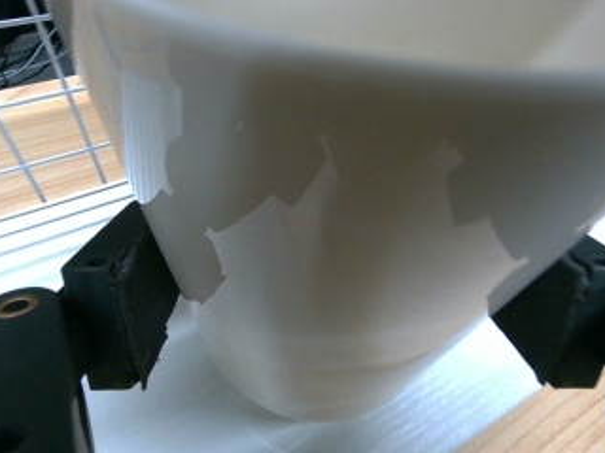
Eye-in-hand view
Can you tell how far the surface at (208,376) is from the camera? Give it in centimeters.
Approximately 13.1 centimeters.
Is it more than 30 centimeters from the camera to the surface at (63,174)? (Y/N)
N.
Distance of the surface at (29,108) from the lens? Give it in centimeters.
Approximately 23.9 centimeters.
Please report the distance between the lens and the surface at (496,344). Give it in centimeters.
Approximately 13.7 centimeters.
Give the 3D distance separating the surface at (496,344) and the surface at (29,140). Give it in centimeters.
Approximately 24.4 centimeters.
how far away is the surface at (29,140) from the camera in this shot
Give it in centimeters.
Approximately 21.9 centimeters.
